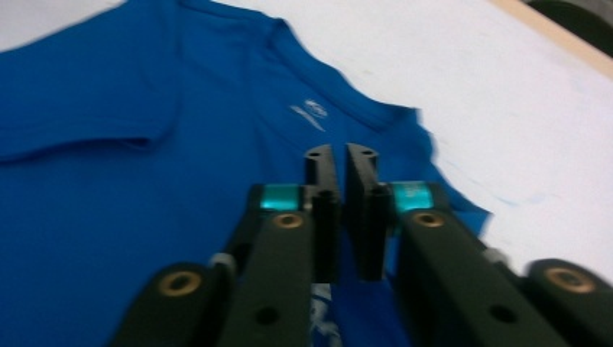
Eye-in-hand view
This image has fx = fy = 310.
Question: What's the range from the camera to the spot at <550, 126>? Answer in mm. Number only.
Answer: 250

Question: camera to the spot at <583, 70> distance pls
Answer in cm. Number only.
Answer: 29.1

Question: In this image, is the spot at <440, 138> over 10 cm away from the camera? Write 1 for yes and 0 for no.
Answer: 1

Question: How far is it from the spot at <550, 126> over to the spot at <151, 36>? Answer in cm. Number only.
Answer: 30.9

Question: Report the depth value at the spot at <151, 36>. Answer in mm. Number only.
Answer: 212

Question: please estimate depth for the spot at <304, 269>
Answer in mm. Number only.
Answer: 59

